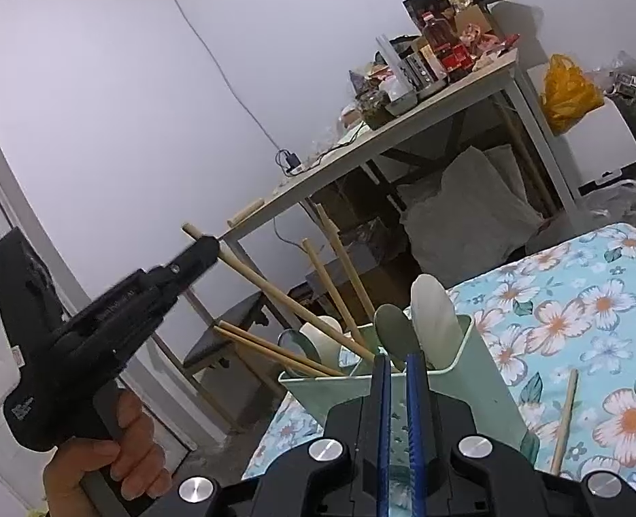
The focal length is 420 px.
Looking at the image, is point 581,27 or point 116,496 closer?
point 116,496

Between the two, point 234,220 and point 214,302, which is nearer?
point 234,220

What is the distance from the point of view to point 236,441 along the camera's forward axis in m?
1.699

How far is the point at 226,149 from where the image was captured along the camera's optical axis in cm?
249.6

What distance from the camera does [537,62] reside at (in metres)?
1.797

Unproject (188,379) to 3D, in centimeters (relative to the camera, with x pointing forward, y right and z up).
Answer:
(166.0, -56.1, -49.7)

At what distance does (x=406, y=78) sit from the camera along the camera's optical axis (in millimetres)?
1386

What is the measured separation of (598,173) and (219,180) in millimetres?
1968

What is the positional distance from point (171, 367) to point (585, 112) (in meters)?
2.139

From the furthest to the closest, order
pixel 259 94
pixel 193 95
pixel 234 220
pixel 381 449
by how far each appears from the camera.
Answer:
pixel 259 94
pixel 193 95
pixel 234 220
pixel 381 449

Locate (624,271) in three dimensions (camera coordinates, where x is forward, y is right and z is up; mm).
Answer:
(356, 320, -12)

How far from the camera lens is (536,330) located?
14.79 inches

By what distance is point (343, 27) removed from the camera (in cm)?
217.6

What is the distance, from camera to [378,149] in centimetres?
111.1

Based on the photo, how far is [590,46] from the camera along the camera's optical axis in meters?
1.607

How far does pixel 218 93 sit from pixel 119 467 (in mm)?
2751

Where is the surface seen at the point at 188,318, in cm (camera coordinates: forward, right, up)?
(189.4, -61.7, -27.5)

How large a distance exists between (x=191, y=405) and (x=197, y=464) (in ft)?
0.958

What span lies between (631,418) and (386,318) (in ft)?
0.672

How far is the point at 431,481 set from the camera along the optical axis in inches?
2.78

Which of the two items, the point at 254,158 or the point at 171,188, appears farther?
the point at 254,158

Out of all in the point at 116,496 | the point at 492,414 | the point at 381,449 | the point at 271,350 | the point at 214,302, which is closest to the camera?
the point at 381,449

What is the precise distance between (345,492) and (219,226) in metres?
2.253
